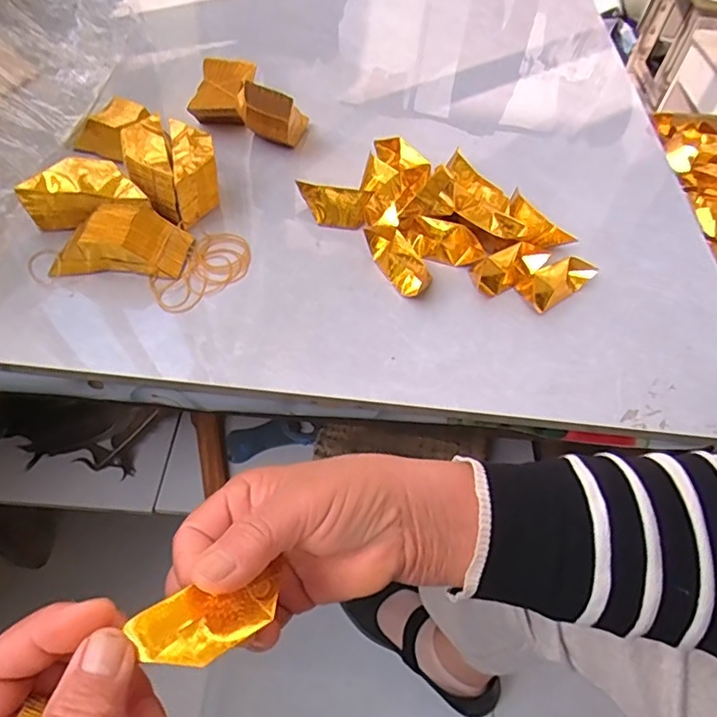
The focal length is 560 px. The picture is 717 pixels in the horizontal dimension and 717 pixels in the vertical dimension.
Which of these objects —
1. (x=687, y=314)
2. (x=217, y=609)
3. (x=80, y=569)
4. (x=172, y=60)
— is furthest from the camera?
(x=80, y=569)

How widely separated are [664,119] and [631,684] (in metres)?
0.614

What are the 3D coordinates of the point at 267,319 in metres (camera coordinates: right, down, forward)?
(-0.063, -0.027, 0.390)

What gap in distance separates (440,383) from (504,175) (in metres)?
0.272

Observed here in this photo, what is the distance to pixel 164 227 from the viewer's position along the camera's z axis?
0.413 meters

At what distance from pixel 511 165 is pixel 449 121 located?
0.281ft

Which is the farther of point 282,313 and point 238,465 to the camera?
point 238,465

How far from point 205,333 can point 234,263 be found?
7.0cm

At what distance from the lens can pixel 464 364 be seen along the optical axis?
14.94 inches

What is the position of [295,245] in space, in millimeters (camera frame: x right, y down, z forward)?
(-49, -88, 438)

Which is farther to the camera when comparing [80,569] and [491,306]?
[80,569]

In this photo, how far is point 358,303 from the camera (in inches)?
16.02

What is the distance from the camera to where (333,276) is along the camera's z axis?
42.3 cm

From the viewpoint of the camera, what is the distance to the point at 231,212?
0.460m

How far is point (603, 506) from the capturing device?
0.959ft

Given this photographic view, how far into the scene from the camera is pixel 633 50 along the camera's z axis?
5.819 feet

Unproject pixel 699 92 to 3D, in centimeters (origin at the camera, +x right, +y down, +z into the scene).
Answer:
(77.1, -60.1, 126.5)

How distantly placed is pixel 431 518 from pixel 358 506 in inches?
1.75

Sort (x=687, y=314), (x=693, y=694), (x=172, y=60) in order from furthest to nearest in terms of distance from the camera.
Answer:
1. (x=172, y=60)
2. (x=687, y=314)
3. (x=693, y=694)

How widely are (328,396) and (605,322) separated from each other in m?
0.219

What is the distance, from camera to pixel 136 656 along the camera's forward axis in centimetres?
19.8

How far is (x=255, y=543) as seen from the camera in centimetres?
22.4

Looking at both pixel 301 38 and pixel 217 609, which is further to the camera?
pixel 301 38
